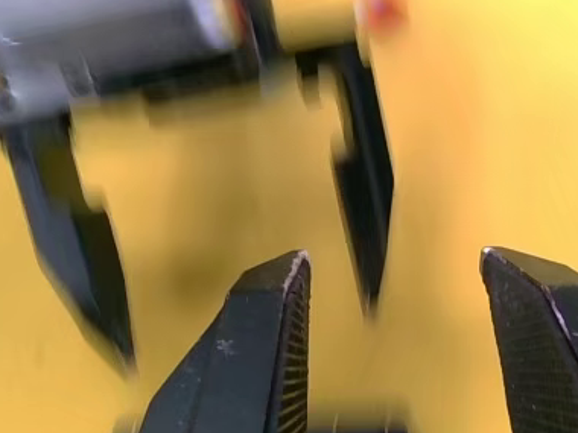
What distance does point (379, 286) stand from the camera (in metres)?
0.17

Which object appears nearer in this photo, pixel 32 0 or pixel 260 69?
pixel 32 0

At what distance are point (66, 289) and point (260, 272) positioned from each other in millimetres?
108

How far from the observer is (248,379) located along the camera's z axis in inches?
2.58

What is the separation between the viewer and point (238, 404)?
0.06m

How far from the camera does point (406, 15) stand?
25.3 centimetres

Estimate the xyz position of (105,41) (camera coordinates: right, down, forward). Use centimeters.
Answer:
(-3.9, -3.8, 13.2)

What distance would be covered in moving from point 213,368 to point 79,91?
11.7cm

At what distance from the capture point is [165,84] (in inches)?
6.22

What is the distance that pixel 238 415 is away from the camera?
62mm

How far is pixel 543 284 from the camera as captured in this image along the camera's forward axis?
75 mm

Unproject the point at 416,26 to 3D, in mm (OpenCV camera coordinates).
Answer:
(55, -82, 251)

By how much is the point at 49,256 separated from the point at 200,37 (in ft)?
0.28

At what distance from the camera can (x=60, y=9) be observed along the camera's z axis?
121mm

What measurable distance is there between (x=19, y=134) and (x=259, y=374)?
12.8 cm

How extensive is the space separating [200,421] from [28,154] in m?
0.13

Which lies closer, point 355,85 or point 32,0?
point 32,0

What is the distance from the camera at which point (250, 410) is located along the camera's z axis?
6.2 centimetres

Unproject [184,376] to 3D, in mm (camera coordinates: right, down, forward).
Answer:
(-12, 18, 68)

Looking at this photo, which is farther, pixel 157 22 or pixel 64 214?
pixel 64 214
